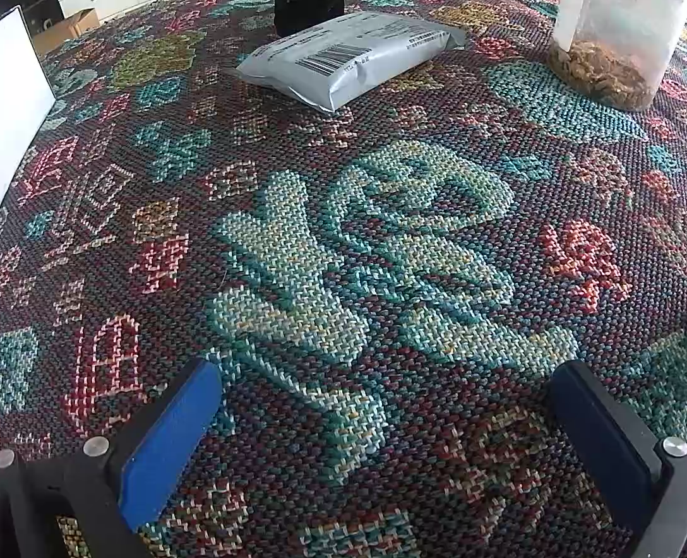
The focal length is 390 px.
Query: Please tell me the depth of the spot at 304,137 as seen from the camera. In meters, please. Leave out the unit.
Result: 0.174
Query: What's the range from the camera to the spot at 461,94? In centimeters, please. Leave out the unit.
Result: 18.6
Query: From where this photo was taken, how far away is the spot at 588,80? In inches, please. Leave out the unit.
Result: 7.0
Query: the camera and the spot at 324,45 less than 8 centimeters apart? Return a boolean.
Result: false
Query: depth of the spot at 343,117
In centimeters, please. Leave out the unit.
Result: 18.1
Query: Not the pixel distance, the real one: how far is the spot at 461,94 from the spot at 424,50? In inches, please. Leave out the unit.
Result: 1.4
